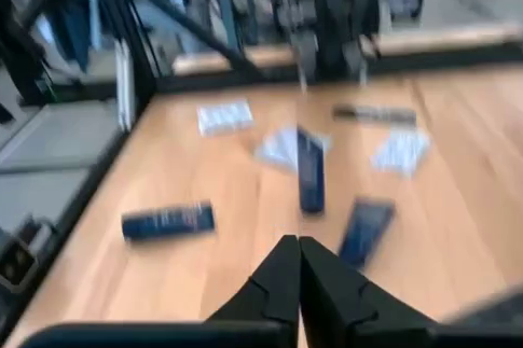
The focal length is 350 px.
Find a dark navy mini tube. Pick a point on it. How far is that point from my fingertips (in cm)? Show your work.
Where the fingertips would meet: pixel (302, 251), depth ≈ 10.9 cm
Dark navy mini tube: pixel (173, 221), depth ≈ 40.4 cm
Forward = object depth − fingertip depth = 40.4 − 10.9 = 29.5 cm
Right of the fingertips ≈ -12.0 cm
Down from the fingertips ≈ 1.6 cm
Total distance = √(forward² + right² + down²) = √(29.5² + (-12.0)² + 1.6²) = 31.9 cm
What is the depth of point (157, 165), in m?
0.519
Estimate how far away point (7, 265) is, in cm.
35.1
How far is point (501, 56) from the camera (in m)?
0.605
